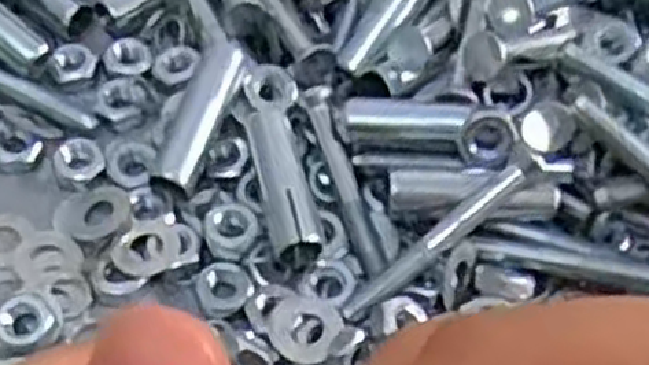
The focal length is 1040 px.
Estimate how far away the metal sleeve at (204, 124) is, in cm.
25.8
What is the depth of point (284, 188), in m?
0.243
